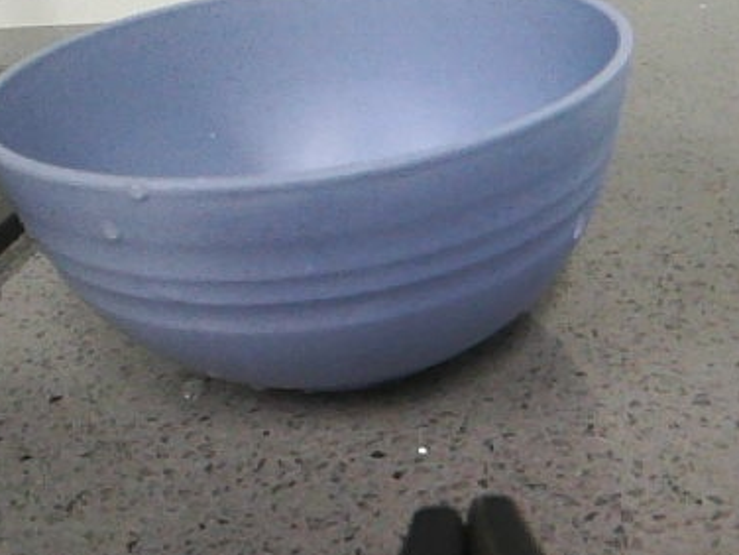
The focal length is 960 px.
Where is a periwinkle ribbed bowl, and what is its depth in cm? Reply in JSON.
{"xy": [315, 178], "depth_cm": 16.4}
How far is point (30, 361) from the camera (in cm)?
26.0
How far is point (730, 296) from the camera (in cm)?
26.2
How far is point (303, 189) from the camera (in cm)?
16.4
